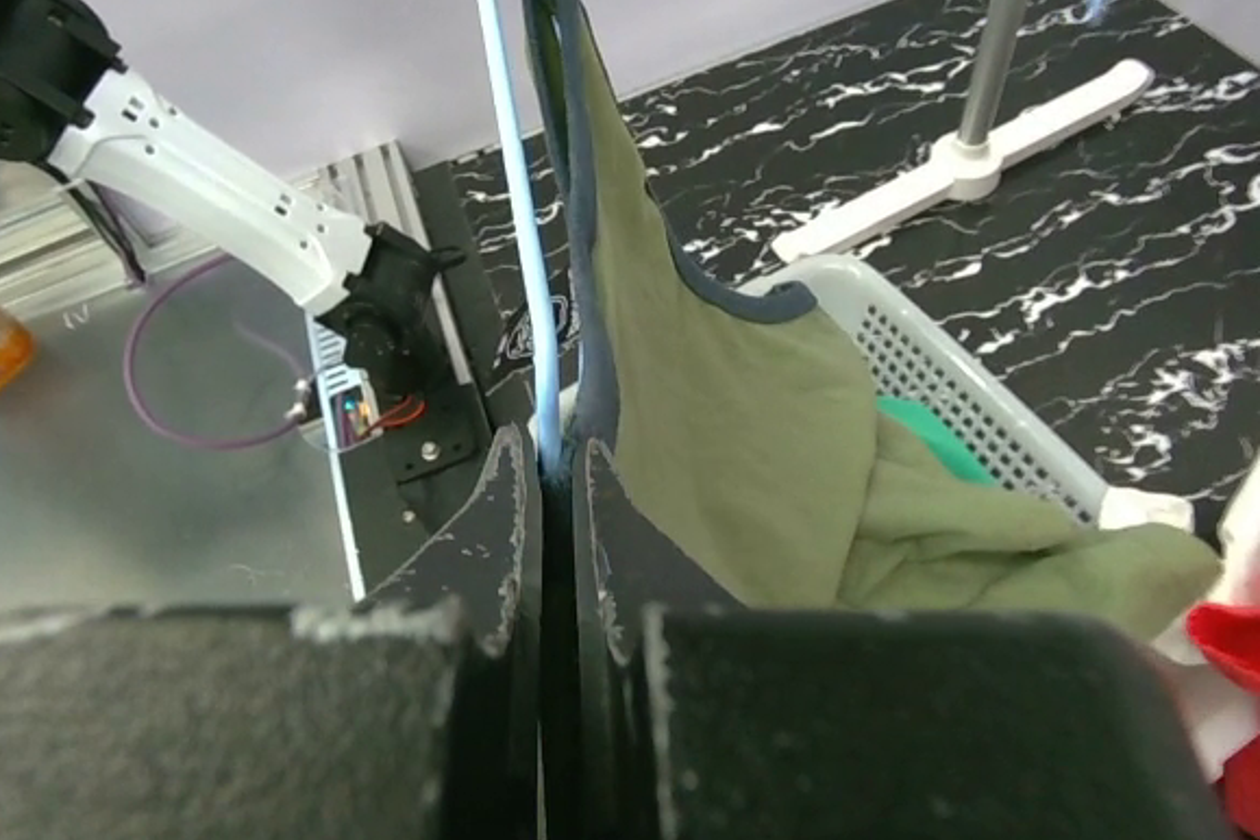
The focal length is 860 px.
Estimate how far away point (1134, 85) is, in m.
0.734
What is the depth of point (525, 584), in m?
0.089
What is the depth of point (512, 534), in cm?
9.7
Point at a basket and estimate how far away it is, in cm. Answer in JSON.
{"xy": [919, 364], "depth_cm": 54.5}
